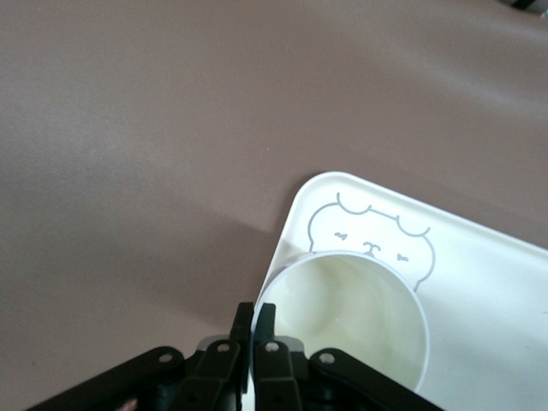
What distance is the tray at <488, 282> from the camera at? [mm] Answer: 256 mm.
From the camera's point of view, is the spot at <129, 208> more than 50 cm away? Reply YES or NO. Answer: NO
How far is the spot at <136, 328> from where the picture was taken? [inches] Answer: 9.5 in, roughly.
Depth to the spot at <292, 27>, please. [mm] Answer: The depth is 260 mm.
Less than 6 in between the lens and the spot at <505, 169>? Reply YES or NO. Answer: NO
